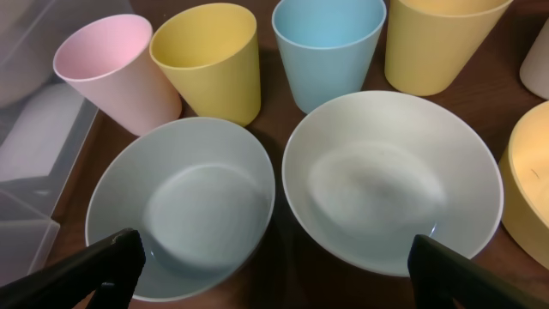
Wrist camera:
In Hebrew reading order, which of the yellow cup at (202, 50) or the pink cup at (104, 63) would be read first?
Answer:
The yellow cup.
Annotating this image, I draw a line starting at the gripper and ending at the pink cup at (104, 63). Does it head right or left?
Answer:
Left.
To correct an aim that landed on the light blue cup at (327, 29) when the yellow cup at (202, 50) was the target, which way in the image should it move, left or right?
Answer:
Left.
